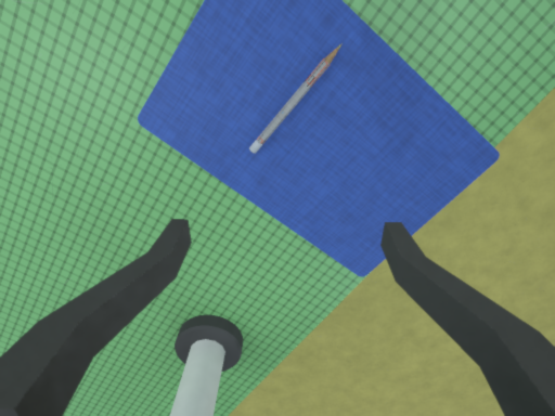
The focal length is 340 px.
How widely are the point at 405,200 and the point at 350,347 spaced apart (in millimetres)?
1257

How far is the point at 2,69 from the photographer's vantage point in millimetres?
315

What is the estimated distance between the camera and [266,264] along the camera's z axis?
0.41 m

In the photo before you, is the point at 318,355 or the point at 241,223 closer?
the point at 241,223

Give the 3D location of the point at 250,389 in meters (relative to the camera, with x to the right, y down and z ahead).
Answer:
(-0.041, 0.278, 0.514)

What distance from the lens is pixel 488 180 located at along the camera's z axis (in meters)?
1.09

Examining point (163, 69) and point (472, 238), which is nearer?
point (163, 69)

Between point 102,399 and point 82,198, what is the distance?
35.7 cm

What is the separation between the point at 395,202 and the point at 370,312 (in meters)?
1.11

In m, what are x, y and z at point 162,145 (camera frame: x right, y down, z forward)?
(-0.118, -0.064, 0.344)

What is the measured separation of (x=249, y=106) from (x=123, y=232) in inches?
8.28

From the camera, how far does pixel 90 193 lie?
1.215 feet

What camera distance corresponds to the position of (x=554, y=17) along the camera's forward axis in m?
0.28

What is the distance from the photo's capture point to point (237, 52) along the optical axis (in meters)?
0.30

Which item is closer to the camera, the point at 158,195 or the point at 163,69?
the point at 163,69

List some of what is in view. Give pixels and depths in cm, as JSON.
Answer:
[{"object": "pencil", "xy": [294, 101], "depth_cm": 31.2}]

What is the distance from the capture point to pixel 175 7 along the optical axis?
288 mm

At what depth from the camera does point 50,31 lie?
29.9cm
